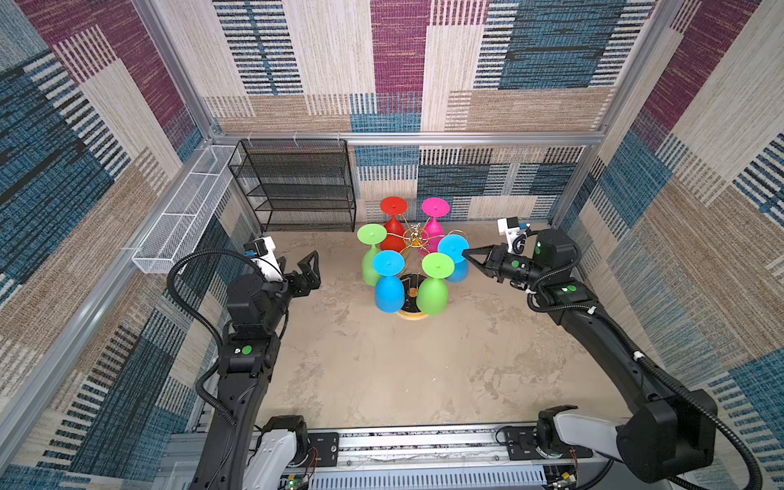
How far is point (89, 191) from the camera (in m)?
0.577
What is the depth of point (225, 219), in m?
1.042
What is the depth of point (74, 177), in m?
0.550
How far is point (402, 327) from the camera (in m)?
0.962
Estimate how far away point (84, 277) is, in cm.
56.6
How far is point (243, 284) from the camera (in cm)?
51.6
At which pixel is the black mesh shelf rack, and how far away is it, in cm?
(299, 185), 113.0 cm
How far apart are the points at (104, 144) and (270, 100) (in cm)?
40.8
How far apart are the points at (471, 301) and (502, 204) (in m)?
0.437
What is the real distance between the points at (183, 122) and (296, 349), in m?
0.705
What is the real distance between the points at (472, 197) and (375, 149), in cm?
41.6
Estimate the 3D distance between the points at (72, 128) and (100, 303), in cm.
31.5
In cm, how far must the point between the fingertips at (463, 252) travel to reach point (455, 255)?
2.2
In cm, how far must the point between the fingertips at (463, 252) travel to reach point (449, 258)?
4.3
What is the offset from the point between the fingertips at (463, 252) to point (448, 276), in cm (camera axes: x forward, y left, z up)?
-4.7, 4.4, -5.3
